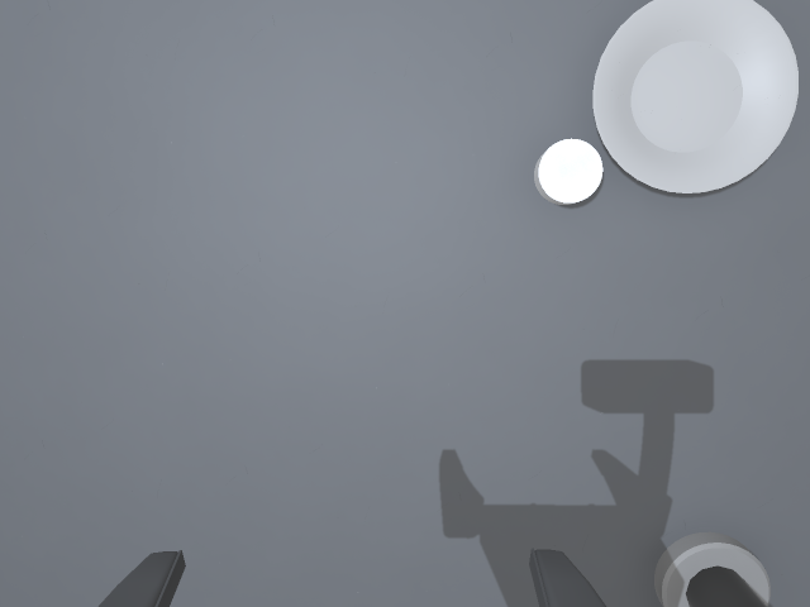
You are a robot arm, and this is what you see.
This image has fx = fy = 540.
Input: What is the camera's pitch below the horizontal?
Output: 82 degrees
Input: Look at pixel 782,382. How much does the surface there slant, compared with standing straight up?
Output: 90 degrees
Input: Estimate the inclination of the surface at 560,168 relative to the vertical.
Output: 90 degrees
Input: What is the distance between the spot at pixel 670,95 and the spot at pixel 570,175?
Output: 10 centimetres
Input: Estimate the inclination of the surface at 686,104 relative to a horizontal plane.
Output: 0 degrees
